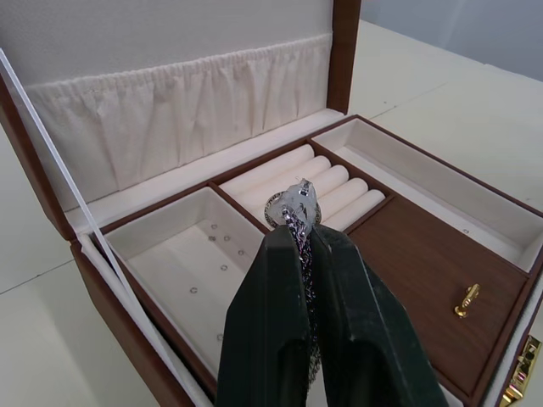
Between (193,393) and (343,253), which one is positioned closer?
(343,253)

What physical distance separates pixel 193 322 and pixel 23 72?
124 millimetres

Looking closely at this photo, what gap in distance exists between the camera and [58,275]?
19.7cm

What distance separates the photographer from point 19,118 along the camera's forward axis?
0.131m

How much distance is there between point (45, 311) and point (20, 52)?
131mm

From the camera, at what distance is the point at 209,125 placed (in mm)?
211

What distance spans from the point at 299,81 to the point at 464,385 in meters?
0.220

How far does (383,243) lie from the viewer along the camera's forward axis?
0.579 feet

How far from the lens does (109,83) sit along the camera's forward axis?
0.520 feet

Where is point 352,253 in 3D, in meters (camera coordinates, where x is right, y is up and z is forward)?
(0.018, -0.011, 0.075)

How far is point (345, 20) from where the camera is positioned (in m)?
0.249

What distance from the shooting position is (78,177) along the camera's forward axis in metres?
0.162

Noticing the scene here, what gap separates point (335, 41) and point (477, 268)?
0.192m

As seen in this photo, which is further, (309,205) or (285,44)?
(285,44)

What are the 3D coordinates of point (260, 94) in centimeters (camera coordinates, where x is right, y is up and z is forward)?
(-0.9, 7.6, 23.5)

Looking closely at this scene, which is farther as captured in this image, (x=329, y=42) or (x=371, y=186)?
(x=329, y=42)

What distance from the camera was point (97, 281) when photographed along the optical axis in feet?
0.471

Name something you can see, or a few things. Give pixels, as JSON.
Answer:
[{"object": "ring rolls", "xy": [331, 180]}]
